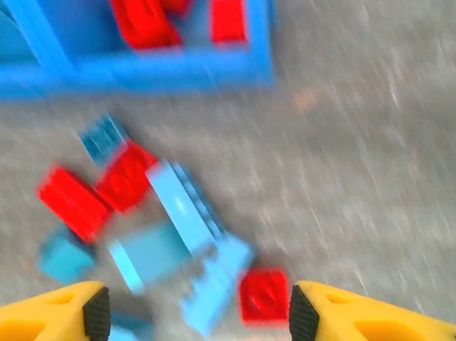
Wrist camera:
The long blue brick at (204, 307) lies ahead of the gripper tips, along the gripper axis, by 9 cm.
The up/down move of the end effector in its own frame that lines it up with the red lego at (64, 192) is 7 cm down.
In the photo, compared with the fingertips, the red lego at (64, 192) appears higher.
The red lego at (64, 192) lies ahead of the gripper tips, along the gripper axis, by 18 cm.
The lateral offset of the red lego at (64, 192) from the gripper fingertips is 11 cm left.
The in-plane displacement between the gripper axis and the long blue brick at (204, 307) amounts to 0 cm right and 11 cm down.
